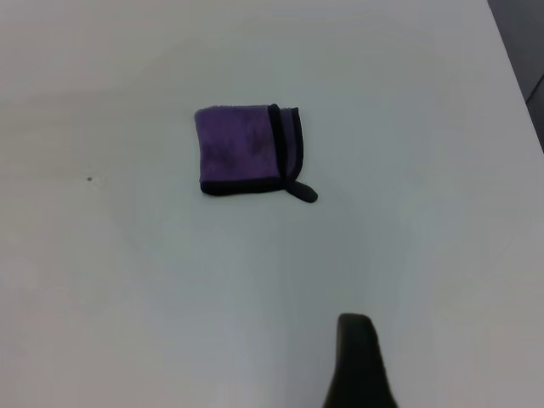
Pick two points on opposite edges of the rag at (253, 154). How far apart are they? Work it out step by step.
Physical size ≈ 11.6 cm
Opposite edges: (199, 157), (302, 153)
Apparent size = √((302 - 199)² + (157 - 153)²) = 103 px
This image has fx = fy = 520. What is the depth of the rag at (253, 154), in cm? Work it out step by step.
Depth = focal length × physical size / apparent size = 520 × 11.6 / 103 = 58.6 cm
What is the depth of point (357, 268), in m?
0.525
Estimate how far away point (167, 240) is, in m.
0.537
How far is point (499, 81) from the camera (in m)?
0.649
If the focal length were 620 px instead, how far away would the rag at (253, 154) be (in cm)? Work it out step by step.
Depth = focal length × physical size / apparent size = 620 × 11.6 / 103 = 69.8 cm
